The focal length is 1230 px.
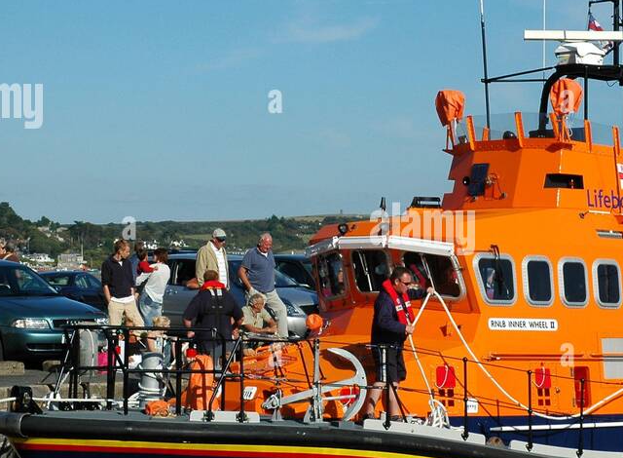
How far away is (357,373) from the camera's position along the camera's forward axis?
11100 mm

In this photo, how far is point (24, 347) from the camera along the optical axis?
51.7 ft

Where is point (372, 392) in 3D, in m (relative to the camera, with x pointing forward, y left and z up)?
(10.93, -0.54, -1.45)

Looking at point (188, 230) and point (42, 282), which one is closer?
point (42, 282)

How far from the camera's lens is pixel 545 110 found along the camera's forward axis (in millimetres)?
13567

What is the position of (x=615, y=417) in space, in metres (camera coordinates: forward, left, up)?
(12.09, -3.04, -1.89)

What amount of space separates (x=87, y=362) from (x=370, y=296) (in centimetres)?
360

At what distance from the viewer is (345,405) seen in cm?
1130

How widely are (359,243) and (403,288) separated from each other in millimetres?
891

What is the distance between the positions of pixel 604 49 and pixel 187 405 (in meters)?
6.18

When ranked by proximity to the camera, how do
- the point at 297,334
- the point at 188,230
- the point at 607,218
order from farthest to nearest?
the point at 188,230
the point at 297,334
the point at 607,218

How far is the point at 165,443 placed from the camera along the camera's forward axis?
10239 mm

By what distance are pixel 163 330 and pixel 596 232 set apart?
4530mm

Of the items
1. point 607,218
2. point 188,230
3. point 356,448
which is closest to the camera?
point 356,448

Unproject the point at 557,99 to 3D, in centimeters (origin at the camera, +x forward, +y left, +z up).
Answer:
(1246, -250, 132)

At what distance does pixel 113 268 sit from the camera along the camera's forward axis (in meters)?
15.6

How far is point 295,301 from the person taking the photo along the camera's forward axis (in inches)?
771

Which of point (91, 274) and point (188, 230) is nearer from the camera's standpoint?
point (91, 274)

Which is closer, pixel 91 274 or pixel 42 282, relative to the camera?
pixel 42 282

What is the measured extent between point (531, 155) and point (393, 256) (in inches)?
75.1

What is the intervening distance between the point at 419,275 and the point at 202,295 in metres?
2.09

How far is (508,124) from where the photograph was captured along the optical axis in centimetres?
1294

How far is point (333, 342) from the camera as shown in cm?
1190
